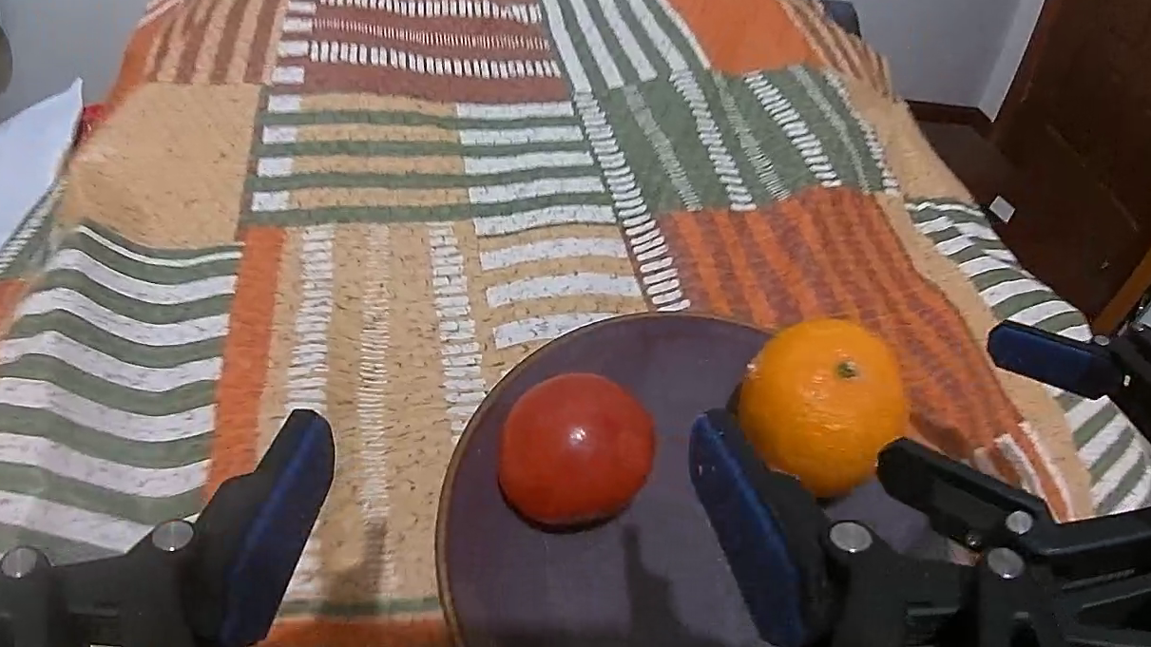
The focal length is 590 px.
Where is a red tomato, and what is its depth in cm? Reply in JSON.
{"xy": [575, 447], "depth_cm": 16.5}
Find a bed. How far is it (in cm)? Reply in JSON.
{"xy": [418, 186], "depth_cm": 31.5}
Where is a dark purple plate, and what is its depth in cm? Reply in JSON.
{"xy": [637, 642], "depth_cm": 15.6}
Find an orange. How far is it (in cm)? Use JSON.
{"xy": [824, 405], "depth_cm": 17.3}
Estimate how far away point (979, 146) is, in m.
1.562
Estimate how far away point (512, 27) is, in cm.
42.6
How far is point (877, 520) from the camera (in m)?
0.183
